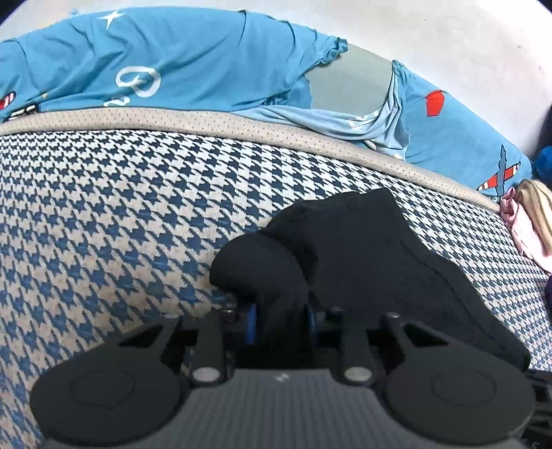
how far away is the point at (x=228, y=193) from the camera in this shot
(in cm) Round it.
About 25 centimetres.

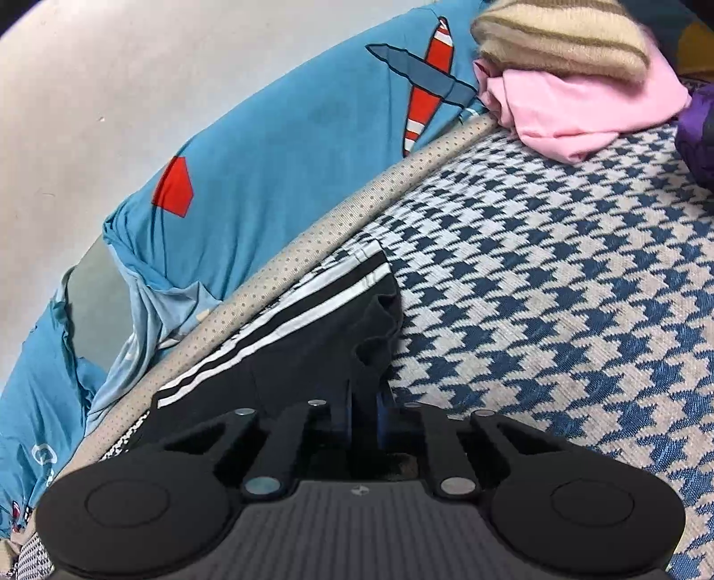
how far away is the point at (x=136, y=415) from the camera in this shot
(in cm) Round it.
About 30 centimetres.

